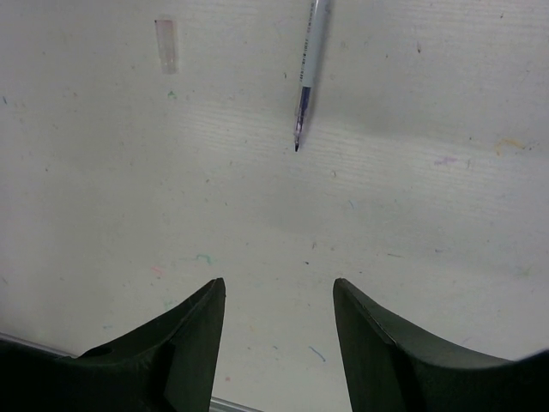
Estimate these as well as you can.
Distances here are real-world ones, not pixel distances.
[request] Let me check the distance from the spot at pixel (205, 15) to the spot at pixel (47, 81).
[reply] 14.6 centimeters.
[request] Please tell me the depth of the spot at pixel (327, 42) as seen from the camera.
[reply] 20.3 centimeters.
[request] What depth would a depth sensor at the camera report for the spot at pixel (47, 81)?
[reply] 26.2 centimeters.
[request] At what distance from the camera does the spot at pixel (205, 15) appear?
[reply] 21.2 centimeters.
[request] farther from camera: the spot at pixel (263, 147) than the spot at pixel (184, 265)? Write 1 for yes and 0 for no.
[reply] 0
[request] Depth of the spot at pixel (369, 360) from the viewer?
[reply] 8.6 centimeters.
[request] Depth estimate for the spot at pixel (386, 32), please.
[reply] 19.4 centimeters.
